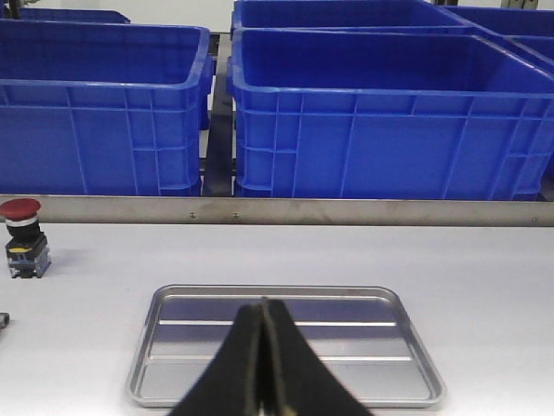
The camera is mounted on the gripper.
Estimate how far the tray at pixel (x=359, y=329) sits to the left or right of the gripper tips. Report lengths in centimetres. right by 9.0 centimetres
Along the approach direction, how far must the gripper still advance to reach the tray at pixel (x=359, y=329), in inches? about 10.0 inches
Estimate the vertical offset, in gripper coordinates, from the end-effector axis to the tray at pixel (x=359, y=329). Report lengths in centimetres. down by 17.3 centimetres
